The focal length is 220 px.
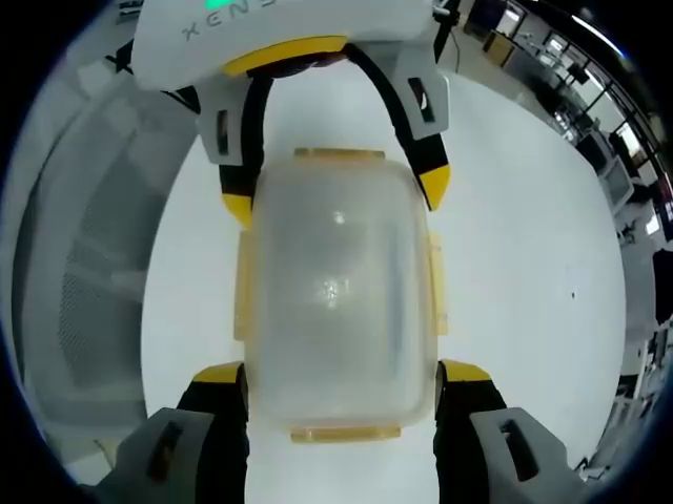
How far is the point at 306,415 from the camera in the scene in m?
0.10

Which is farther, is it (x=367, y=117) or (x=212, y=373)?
(x=367, y=117)

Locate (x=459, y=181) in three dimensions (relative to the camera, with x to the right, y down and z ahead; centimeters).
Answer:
(14.2, -9.3, 22.7)

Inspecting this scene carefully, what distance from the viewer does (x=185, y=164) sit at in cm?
21.0

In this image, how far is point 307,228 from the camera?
13.5 cm

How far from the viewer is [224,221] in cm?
19.4

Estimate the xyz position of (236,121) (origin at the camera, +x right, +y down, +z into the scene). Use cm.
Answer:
(-5.4, -7.2, 9.0)

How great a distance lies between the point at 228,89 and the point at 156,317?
0.703 ft

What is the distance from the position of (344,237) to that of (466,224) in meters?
0.16

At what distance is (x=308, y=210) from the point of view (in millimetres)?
137

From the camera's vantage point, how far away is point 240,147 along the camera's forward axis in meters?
0.10

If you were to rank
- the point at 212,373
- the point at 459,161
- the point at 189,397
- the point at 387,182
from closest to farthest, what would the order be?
the point at 189,397, the point at 212,373, the point at 387,182, the point at 459,161

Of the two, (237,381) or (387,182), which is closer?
(237,381)

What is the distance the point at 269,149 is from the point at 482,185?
0.859ft

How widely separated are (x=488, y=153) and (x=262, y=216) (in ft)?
1.06

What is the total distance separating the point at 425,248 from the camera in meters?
0.14

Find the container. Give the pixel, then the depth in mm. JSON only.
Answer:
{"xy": [334, 284], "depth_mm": 129}

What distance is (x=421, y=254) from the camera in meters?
0.14

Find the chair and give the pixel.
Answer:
(89,263)
